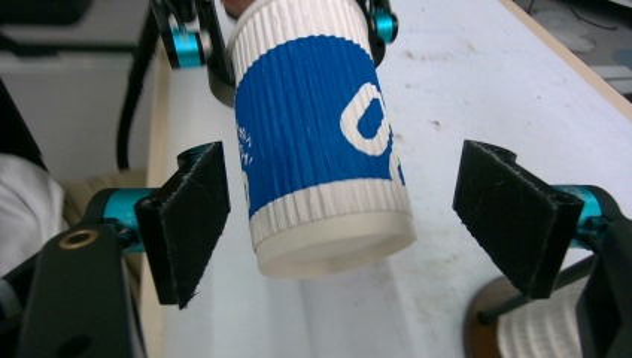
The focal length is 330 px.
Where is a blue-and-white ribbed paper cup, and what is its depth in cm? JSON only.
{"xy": [328, 196], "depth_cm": 9.9}
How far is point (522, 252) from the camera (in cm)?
7.0
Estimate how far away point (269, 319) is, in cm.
20.3
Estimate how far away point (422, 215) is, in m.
0.26
